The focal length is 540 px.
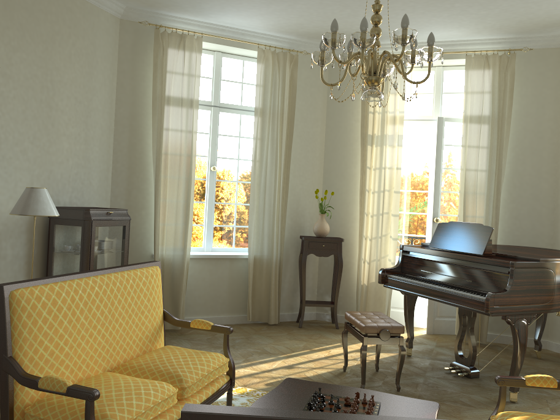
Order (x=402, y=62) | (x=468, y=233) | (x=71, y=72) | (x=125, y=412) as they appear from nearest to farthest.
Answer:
(x=125, y=412), (x=402, y=62), (x=468, y=233), (x=71, y=72)

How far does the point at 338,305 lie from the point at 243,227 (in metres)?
1.61

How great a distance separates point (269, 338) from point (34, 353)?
3754mm

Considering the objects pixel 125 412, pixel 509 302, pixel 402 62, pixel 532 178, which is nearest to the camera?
pixel 125 412

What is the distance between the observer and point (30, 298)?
2.63m

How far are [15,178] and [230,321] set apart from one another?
120 inches

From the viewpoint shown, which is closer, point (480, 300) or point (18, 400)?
point (18, 400)

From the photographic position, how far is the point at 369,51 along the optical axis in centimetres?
293

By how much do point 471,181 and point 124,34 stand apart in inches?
171

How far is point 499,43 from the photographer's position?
6.39 metres

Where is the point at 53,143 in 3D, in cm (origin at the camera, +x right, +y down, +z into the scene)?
(-218, -64, 526)

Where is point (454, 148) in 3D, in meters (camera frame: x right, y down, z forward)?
(2.17, -0.76, 6.73)

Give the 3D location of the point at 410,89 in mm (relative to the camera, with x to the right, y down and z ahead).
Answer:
(1716, -1586, 7127)

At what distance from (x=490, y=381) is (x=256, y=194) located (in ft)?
10.8

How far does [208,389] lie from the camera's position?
128 inches

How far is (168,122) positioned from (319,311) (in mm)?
3123

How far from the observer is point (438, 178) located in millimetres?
6689

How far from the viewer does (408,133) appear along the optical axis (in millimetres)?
7124

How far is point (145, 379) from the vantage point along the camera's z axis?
3.03 m

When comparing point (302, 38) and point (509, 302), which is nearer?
point (509, 302)

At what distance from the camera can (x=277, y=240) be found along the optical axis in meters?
6.75

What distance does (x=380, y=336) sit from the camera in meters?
4.49

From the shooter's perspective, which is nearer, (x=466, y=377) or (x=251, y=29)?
(x=466, y=377)
